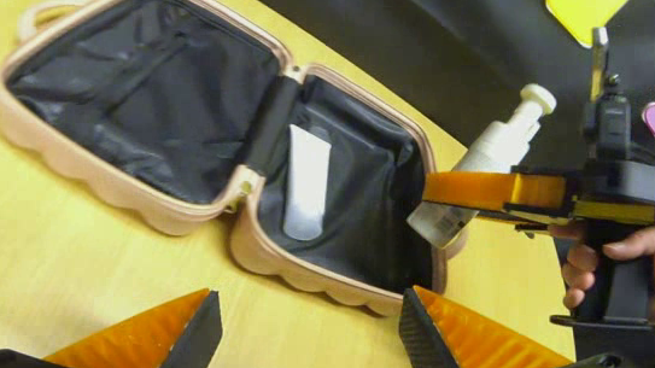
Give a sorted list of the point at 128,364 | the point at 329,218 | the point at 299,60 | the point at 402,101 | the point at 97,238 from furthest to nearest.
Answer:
the point at 402,101 → the point at 299,60 → the point at 329,218 → the point at 97,238 → the point at 128,364

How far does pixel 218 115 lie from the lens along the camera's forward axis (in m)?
0.349

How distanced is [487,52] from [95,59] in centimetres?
62.7

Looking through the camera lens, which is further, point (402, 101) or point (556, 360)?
point (402, 101)

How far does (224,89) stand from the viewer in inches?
14.75

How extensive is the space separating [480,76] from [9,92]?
72.0 centimetres

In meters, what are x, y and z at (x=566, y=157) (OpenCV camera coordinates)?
(0.550, -0.054, 0.767)

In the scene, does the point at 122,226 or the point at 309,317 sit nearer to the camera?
the point at 122,226

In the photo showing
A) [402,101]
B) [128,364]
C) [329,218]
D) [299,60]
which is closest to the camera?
[128,364]

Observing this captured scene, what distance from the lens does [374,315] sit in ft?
1.274

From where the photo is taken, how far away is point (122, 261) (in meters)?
0.265

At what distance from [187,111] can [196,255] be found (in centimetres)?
14.5

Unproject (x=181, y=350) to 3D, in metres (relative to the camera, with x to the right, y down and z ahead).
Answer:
(-0.044, 0.059, 0.102)

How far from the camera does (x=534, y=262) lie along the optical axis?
0.687m

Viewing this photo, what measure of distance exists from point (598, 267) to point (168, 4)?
0.536 m

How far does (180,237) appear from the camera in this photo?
310 mm

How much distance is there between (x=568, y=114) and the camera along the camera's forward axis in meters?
0.681

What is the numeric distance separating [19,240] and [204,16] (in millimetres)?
358

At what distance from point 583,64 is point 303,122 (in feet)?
1.847

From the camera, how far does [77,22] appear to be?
271 millimetres

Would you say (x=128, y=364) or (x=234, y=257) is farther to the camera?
(x=234, y=257)

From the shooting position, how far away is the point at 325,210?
409 millimetres

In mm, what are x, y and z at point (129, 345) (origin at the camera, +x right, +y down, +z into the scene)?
(-61, 59, 100)
